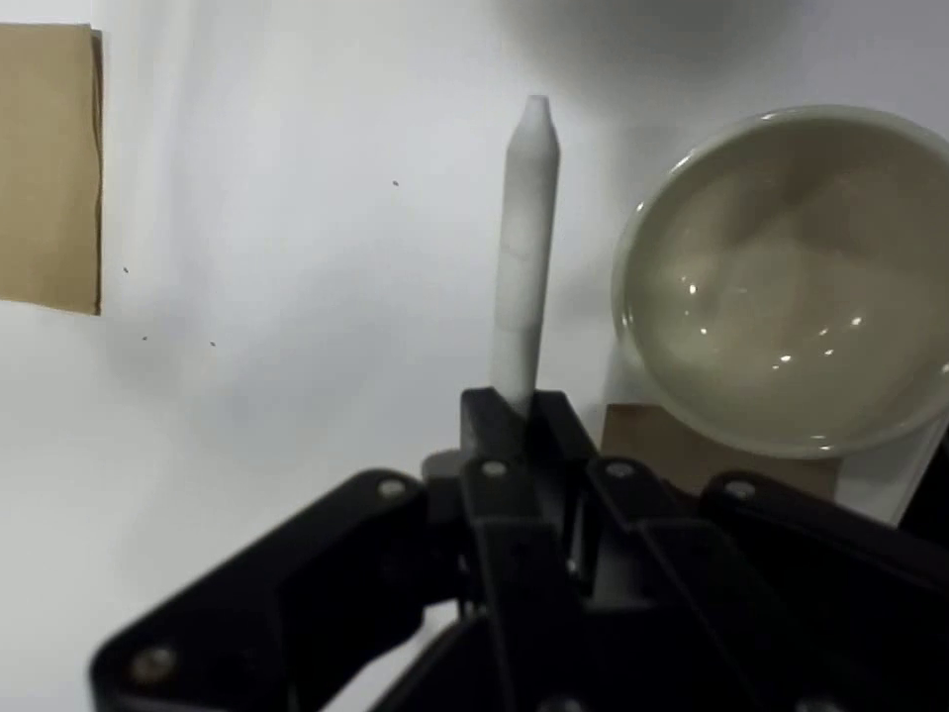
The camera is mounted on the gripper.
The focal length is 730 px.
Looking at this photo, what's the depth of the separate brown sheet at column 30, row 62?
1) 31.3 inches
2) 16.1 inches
2
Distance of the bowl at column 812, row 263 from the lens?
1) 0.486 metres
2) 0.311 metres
2
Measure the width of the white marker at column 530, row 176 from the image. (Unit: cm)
1.0 centimetres.
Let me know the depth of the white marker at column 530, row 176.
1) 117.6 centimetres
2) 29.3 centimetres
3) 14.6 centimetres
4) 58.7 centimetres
3
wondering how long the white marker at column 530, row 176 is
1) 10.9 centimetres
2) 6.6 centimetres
2
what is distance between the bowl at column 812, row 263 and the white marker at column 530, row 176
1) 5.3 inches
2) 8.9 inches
2
